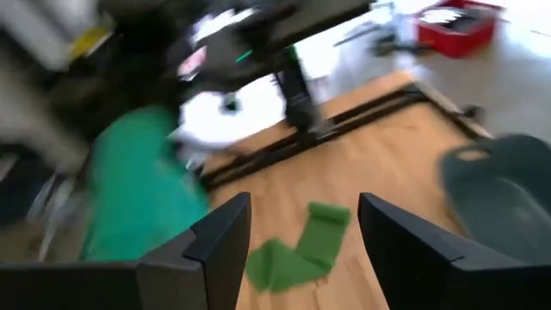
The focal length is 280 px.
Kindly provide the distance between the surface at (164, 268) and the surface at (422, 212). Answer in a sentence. The distance from the surface at (164, 268) to the surface at (422, 212) is 662 mm.
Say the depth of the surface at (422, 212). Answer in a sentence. The surface at (422, 212) is at a depth of 607 mm.
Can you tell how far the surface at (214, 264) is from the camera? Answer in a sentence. The surface at (214, 264) sits 66 mm from the camera.
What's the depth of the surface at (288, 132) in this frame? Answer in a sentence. The distance between the lens and the surface at (288, 132) is 933 mm.
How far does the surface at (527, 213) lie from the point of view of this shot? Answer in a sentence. The camera's distance to the surface at (527, 213) comes out to 530 mm.
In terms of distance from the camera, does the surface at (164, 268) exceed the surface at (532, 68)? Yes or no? no
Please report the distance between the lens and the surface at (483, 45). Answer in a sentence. The camera is separated from the surface at (483, 45) by 2065 mm.
